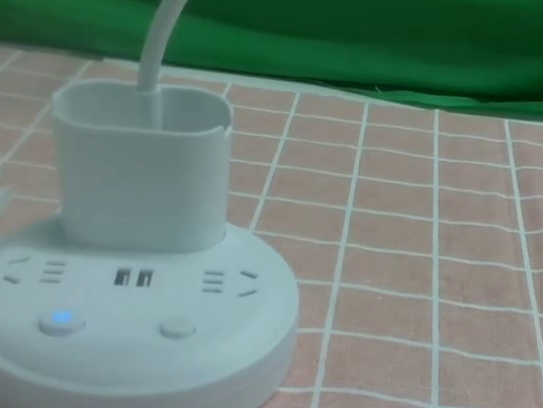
the point at (344, 60) distance from lens - 63.8 cm
the point at (511, 86) depth value - 62.5 cm
viewer distance to the point at (427, 87) - 63.3 cm
